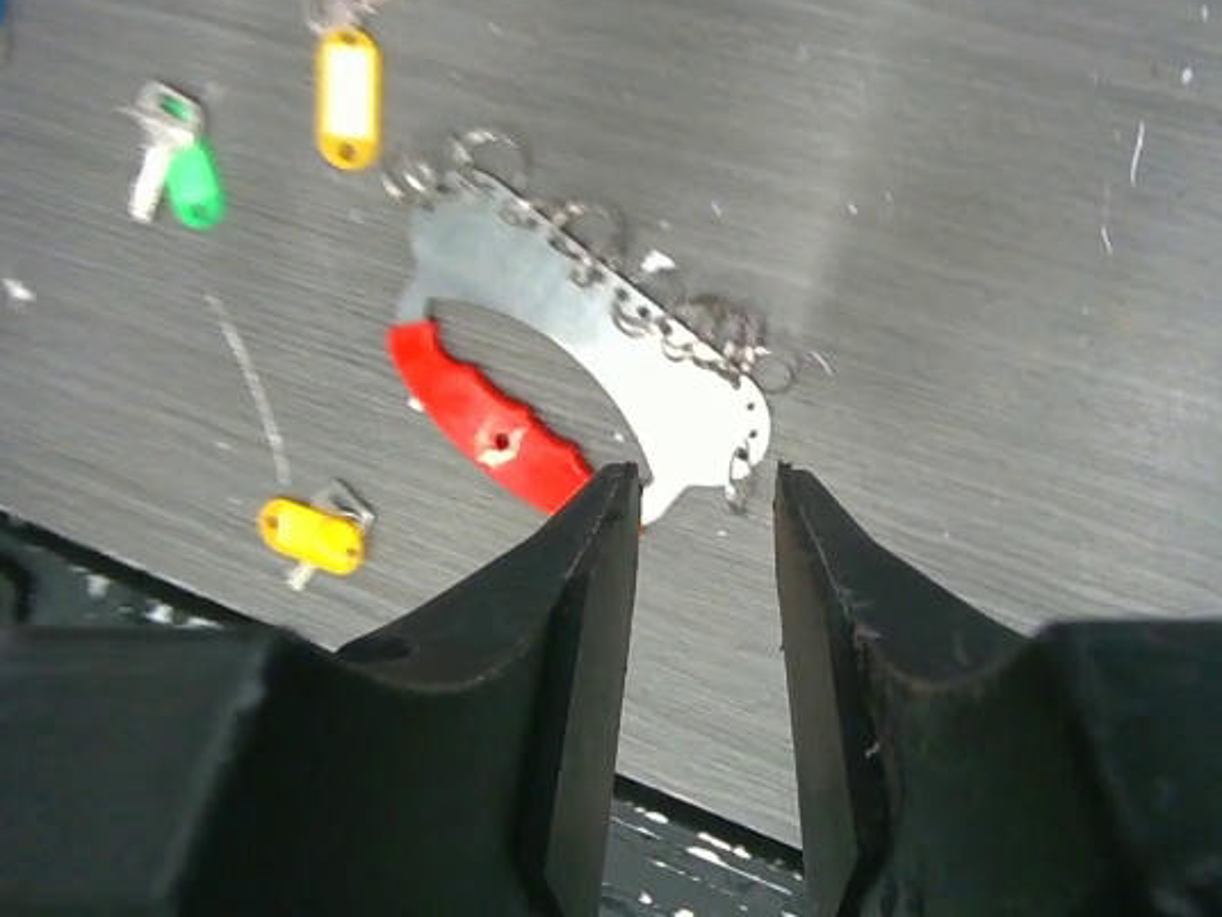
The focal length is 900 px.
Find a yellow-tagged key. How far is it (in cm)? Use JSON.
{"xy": [347, 67], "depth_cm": 31.4}
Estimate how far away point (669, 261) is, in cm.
30.4
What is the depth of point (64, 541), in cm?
39.0
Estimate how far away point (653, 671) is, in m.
0.330
